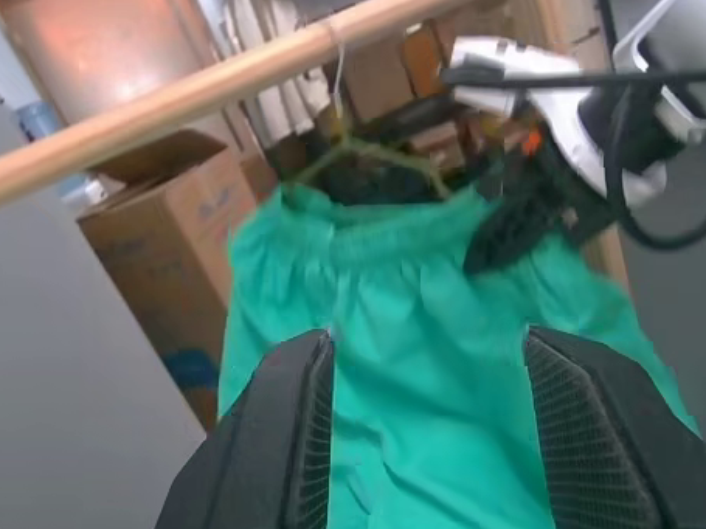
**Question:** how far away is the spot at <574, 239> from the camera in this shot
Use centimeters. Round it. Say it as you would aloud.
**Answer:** Thirty-one centimetres

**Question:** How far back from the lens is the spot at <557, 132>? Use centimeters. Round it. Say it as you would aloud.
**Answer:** Twenty-seven centimetres

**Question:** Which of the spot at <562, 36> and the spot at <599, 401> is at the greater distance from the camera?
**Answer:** The spot at <562, 36>

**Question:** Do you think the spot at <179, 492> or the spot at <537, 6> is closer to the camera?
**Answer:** The spot at <179, 492>

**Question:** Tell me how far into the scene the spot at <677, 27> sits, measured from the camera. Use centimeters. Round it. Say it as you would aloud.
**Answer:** Twenty-four centimetres

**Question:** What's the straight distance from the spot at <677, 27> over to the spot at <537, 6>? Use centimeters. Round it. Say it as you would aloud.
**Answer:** Sixteen centimetres

